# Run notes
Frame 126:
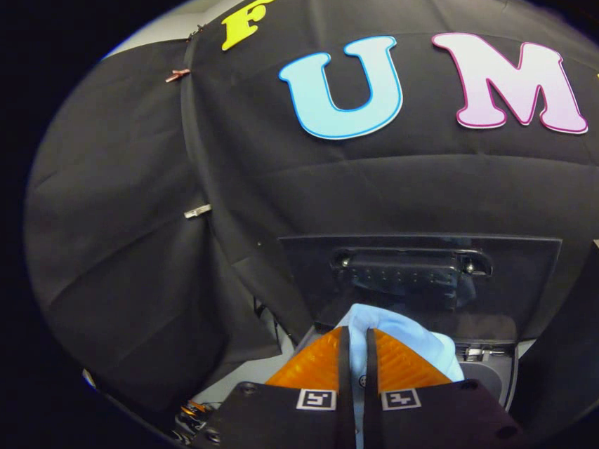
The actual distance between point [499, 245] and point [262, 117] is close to 26.5 inches.
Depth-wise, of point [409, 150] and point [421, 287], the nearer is point [421, 287].
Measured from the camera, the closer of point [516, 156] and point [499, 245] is point [499, 245].
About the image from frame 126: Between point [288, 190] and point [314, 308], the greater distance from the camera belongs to point [288, 190].
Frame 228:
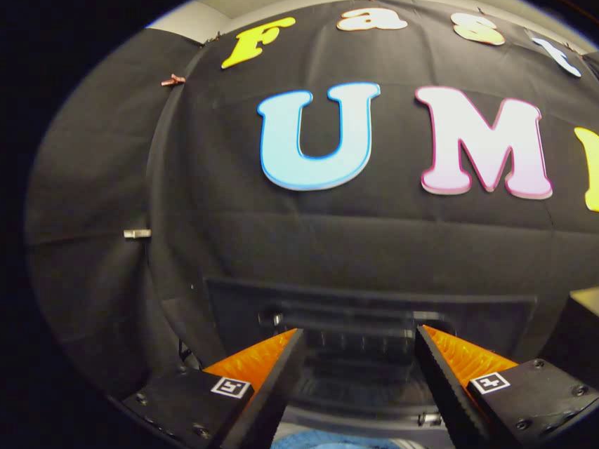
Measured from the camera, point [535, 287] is 12.5 inches away.
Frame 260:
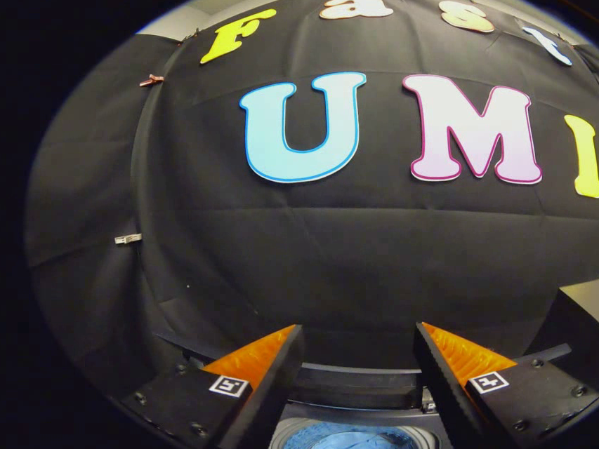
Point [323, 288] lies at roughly 21.3 inches from the camera.
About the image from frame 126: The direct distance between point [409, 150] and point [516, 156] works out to 10.0 inches.
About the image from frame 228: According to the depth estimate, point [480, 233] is 15.2 inches from the camera.
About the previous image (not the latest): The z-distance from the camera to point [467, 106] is 14.4 inches.
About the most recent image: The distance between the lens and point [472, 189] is 15.5 inches.
